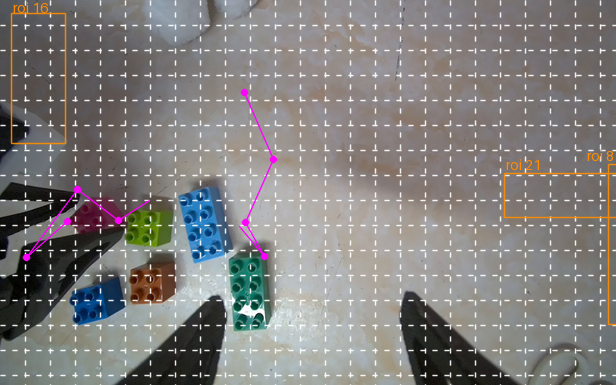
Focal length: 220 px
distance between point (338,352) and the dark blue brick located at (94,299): 25 cm
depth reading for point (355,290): 22 cm
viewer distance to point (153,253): 23 cm
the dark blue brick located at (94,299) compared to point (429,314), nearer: Point (429,314)
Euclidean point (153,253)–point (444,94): 35 cm
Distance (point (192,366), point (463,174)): 26 cm
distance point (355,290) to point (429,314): 15 cm
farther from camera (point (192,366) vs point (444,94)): Point (444,94)
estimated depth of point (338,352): 22 cm
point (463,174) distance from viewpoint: 22 cm
